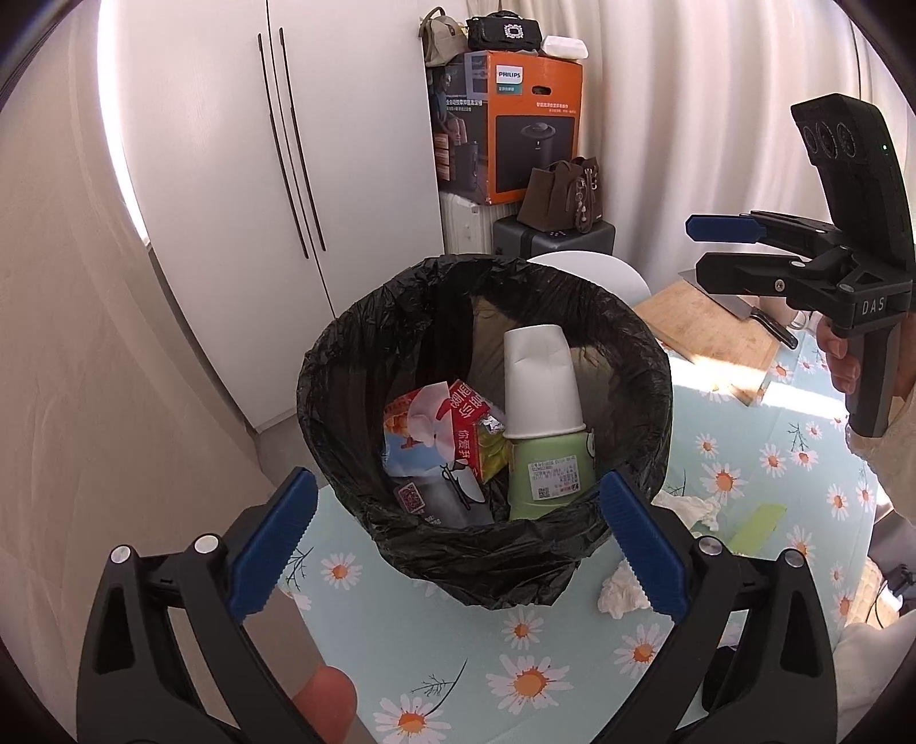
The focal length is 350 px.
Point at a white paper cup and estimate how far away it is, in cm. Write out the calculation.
Pixel: (542, 394)
Opposite edges: (531, 326), (545, 436)
Span in the image = √((545 − 531)² + (436 − 326)²) = 111 px
Real span ≈ 8.9 cm
Distance from the camera = focal length × real span / span in the image = 350 × 8.9 / 111 = 28.1 cm
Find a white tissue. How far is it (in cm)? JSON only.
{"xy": [622, 592], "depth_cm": 25.0}
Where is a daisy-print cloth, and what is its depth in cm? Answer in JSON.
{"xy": [437, 670], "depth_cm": 21.6}
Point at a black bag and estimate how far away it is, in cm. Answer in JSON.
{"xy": [437, 324], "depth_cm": 31.8}
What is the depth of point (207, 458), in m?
0.650
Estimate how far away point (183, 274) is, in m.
0.814
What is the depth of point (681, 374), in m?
0.436
